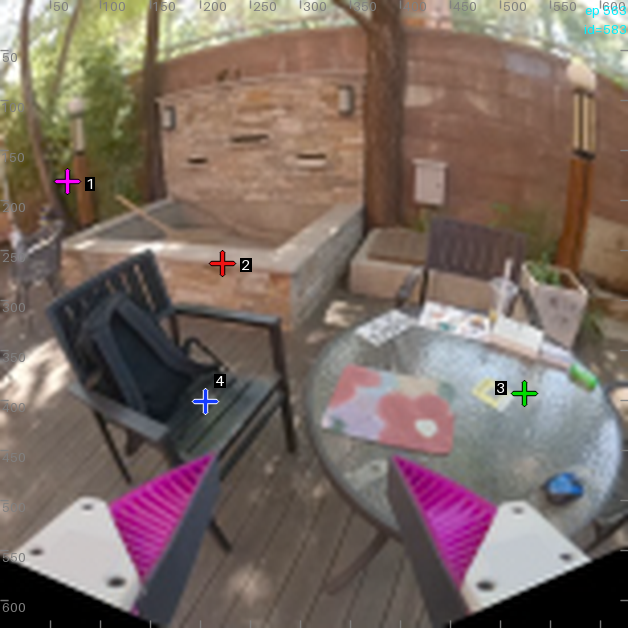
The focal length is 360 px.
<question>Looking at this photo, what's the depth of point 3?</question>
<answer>Roughly 2.3 ft</answer>
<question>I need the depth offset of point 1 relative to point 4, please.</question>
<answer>Roughly 8.8 ft</answer>
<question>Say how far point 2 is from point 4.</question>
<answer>Roughly 4.0 ft</answer>
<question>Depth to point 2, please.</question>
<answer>Roughly 7.2 ft</answer>
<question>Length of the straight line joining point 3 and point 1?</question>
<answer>Roughly 17.8 ft</answer>
